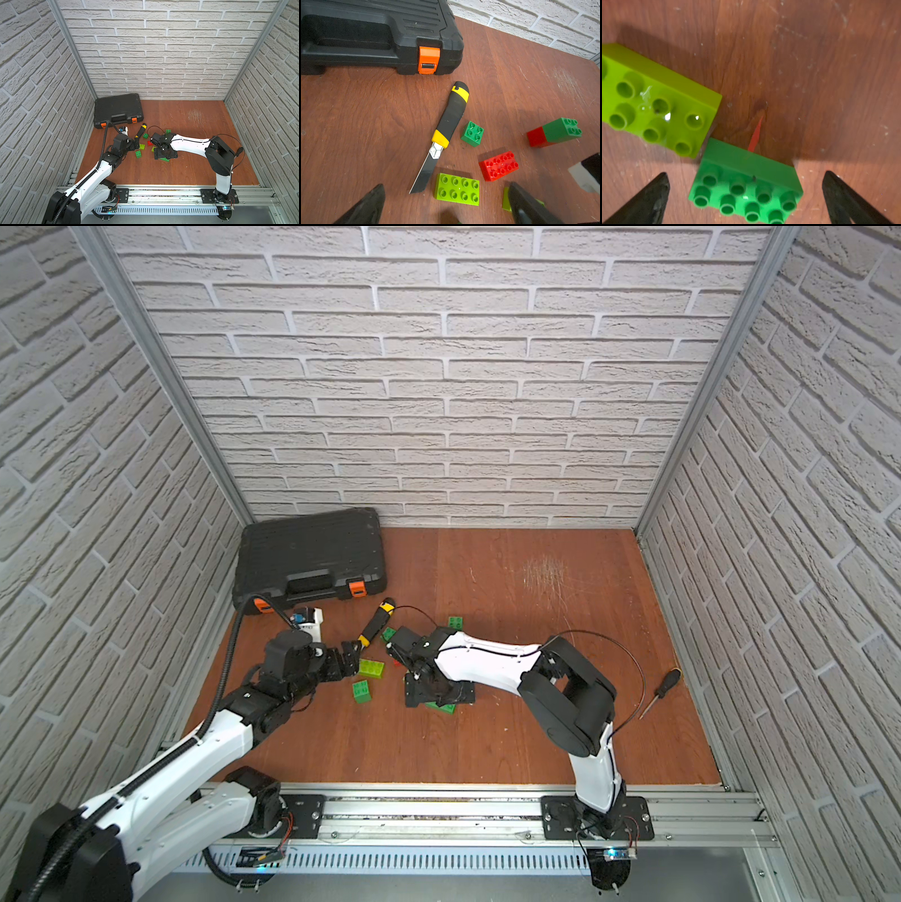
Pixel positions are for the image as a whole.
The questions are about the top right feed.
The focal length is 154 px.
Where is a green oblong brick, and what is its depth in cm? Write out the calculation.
Location: (746, 191)
Edges: (698, 170), (796, 206)
Size in the image = √((796 - 698)² + (206 - 170)²) = 104 px
Actual size ≈ 5.9 cm
Distance = focal length · actual size / size in the image = 154 · 5.9 / 104 = 8.7 cm
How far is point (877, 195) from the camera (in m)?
0.12
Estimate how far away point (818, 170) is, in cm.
11.2
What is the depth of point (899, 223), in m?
0.13
